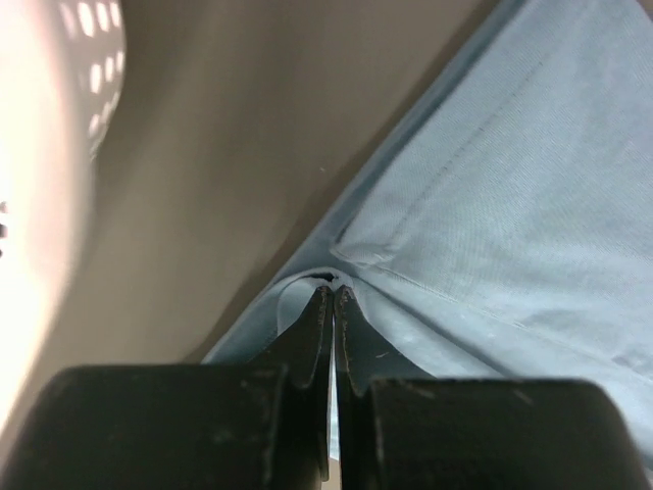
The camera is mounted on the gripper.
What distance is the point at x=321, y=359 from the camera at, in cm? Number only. 8.2
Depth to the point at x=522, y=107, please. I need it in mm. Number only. 134
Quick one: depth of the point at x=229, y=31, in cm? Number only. 12.1
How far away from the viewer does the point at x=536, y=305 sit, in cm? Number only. 17.9
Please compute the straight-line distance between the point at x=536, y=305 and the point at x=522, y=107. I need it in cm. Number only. 9.0
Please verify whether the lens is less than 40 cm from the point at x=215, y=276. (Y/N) Y
